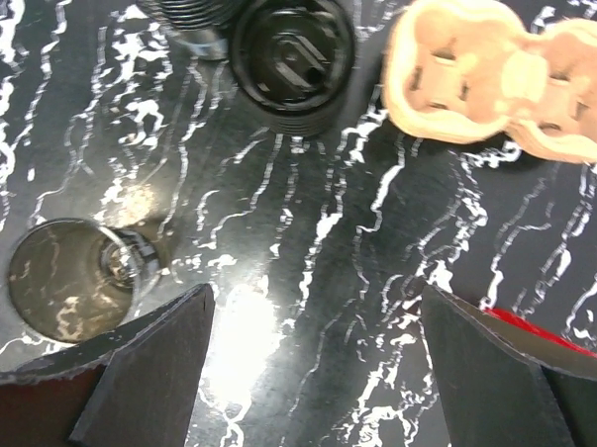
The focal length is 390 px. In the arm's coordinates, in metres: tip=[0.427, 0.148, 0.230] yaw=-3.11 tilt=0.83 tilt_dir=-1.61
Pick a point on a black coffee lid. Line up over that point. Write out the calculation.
Black coffee lid: at (291, 51)
Where the gripper would land: (299, 252)
Error right in the picture ~ -0.008 m
Error up in the picture ~ 0.150 m
Picture right, in the arm's axes = (cos(yaw), sin(yaw)) = (cos(-3.11), sin(-3.11)) = (-1.000, -0.032)
Picture up, in the arm's axes = (-sin(yaw), cos(yaw)) = (0.032, -1.000)
Move = error right * picture right + error up * picture up = -0.008 * (-1.000, -0.032) + 0.150 * (0.032, -1.000) = (0.013, -0.150) m
New position = tip + move = (0.427, 0.148) + (0.013, -0.150) = (0.440, -0.002) m
Distance to move = sqrt(0.013**2 + (-0.150)**2) = 0.151 m
Lined up before moving (within 0.02 m)? 0.151 >= 0.02, so no
